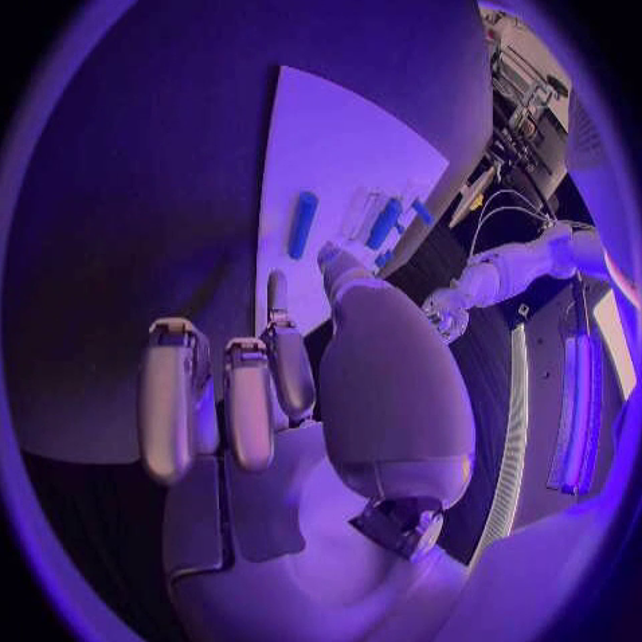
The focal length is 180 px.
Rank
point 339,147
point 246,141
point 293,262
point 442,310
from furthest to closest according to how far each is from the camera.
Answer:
point 442,310 > point 293,262 > point 339,147 > point 246,141

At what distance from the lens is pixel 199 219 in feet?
0.29

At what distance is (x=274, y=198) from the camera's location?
114 mm

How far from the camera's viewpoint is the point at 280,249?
0.16 m

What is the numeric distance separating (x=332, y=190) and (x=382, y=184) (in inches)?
3.34

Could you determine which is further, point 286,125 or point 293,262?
point 293,262

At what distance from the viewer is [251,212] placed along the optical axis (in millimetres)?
113

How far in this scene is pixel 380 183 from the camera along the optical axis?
0.18 metres

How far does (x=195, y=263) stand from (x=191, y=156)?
61 millimetres

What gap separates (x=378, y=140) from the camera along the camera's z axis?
0.430 feet

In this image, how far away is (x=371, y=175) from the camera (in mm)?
164

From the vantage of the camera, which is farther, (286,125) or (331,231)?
(331,231)

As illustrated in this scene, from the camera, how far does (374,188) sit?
6.74 inches

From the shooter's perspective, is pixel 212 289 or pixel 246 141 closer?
pixel 246 141

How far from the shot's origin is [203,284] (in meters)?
0.12

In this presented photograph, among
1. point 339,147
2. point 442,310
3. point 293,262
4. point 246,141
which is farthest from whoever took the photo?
point 442,310

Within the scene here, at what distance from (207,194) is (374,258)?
0.33 meters

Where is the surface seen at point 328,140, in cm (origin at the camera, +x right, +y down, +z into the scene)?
(0.6, -10.5, 10.6)

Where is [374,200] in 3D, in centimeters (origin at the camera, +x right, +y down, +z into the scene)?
(5.9, -10.7, 17.8)

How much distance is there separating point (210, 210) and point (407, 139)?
208mm

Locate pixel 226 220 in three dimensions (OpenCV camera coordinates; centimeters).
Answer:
(-6.2, -5.3, 10.2)

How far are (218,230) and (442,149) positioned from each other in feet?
1.14

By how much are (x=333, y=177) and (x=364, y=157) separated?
38 mm
